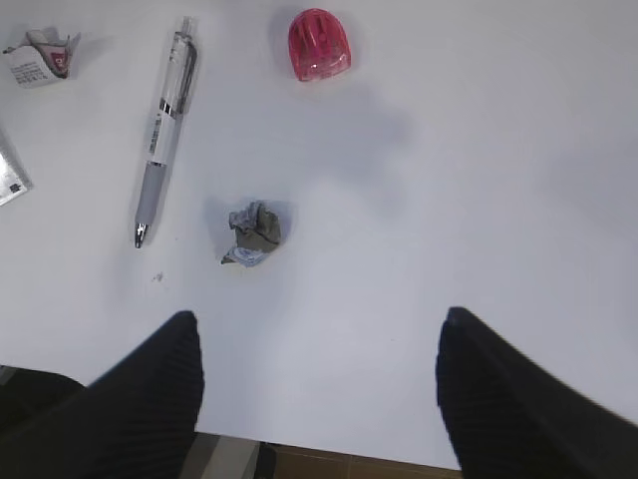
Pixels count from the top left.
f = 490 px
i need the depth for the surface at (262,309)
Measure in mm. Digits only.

325

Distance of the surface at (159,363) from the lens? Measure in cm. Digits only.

9.2

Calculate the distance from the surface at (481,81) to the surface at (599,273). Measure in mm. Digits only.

147

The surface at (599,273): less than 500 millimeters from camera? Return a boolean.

True

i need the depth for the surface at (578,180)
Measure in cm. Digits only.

32.1

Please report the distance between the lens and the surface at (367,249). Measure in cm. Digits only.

32.3

